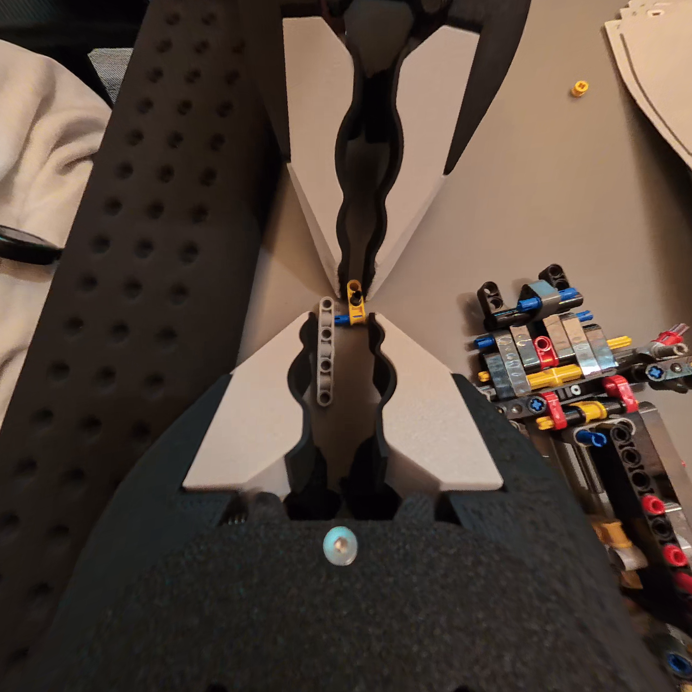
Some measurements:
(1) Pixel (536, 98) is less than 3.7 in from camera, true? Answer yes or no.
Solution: No
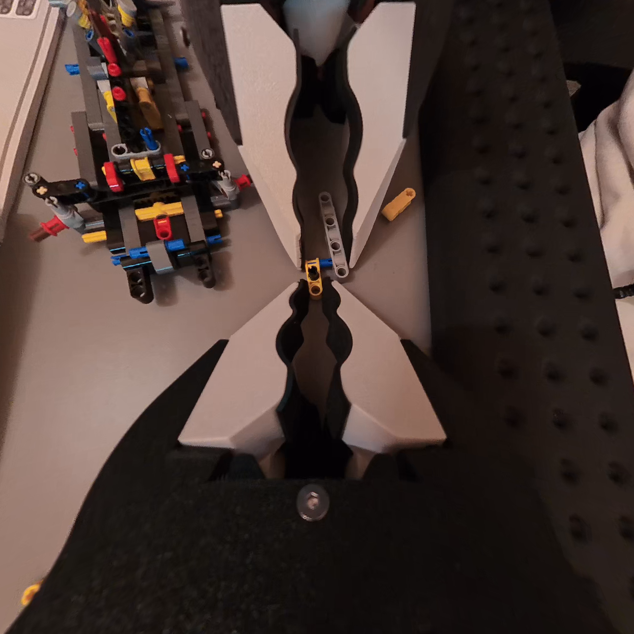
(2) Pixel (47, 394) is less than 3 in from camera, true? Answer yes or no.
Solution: No
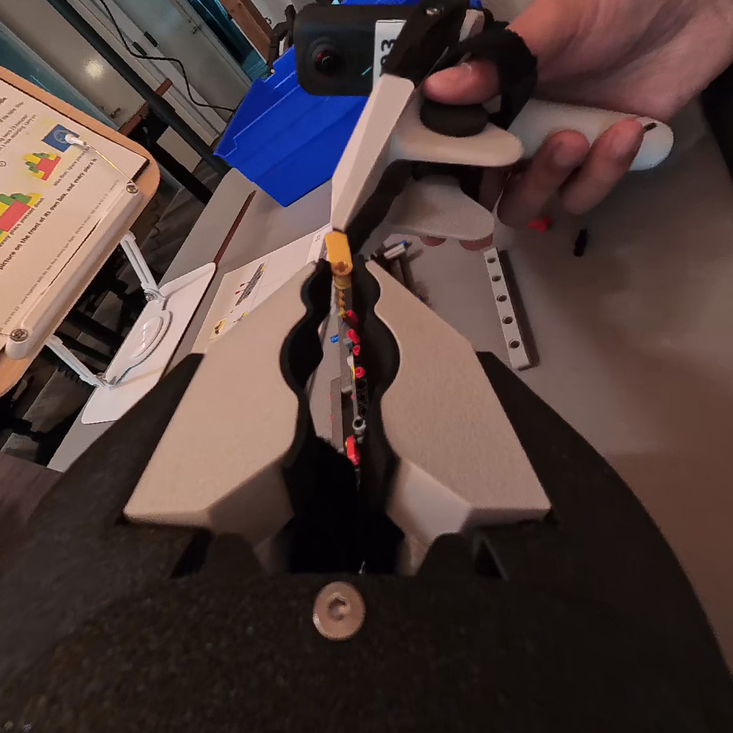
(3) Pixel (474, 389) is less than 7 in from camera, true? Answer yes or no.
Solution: Yes
